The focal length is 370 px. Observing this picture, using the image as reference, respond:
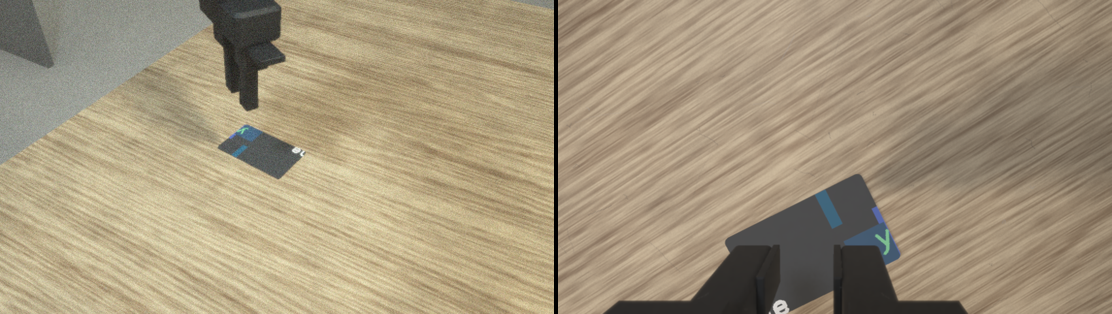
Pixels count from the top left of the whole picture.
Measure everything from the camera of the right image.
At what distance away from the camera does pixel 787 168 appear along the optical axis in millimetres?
205

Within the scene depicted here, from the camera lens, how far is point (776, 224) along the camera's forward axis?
0.207m

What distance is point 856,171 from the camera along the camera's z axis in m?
0.205

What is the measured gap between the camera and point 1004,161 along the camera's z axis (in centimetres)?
20.4

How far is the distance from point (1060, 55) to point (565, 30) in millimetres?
268

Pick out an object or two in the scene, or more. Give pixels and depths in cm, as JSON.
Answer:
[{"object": "card", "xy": [816, 238], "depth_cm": 20.8}]

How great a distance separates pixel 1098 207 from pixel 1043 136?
2.01 inches

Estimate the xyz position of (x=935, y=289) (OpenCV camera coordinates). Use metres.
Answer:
(0.058, 0.075, 0.211)

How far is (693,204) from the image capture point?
207mm

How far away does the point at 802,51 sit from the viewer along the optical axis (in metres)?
0.200

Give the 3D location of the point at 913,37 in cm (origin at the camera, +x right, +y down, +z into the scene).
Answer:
(4.2, -6.4, 19.9)

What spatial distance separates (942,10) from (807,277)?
6.47 inches

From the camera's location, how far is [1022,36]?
199 mm

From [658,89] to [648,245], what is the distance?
87 millimetres

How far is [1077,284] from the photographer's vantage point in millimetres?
210
